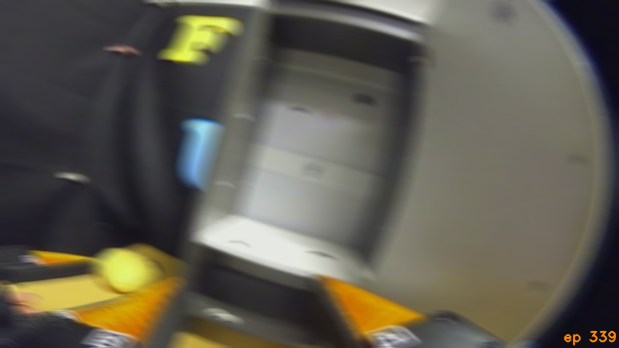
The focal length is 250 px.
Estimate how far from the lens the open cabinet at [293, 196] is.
0.681 meters
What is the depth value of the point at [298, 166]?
0.682 meters
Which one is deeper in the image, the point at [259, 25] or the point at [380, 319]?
the point at [259, 25]
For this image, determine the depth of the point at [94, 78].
0.645 meters
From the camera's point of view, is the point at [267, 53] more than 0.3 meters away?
yes
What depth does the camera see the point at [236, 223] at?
0.571 meters
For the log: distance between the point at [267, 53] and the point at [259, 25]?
0.106 meters
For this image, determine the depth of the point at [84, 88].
0.616 meters
